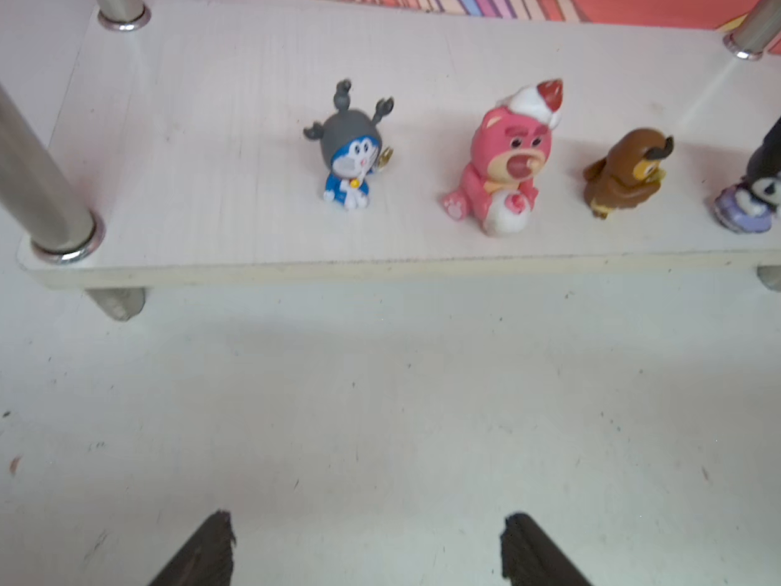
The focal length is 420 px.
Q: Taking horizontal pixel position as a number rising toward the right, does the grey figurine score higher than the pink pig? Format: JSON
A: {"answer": "no"}
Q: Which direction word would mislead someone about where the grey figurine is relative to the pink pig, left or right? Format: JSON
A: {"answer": "right"}
